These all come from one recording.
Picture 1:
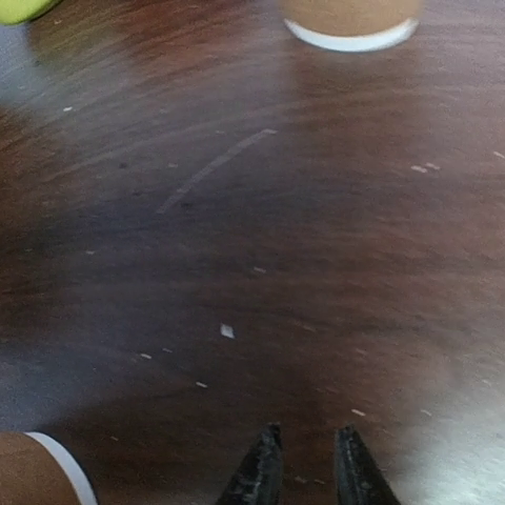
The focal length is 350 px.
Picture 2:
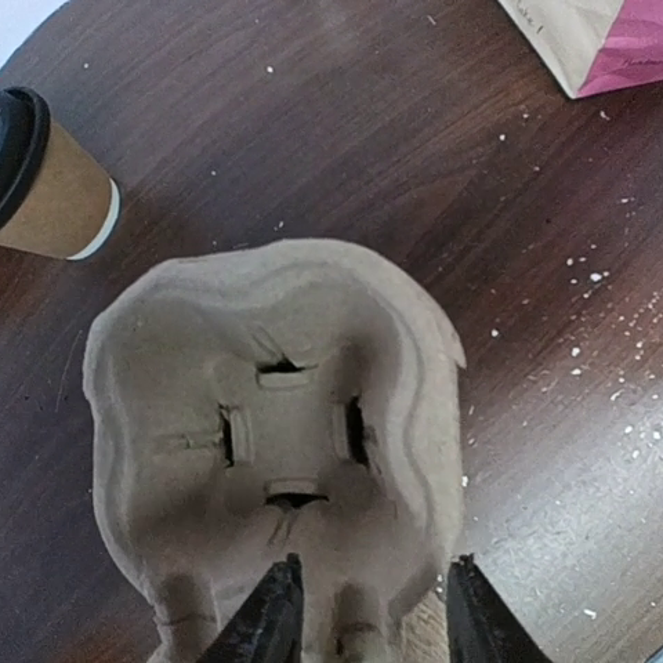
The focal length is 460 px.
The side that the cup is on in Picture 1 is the right.
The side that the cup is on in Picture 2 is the left.
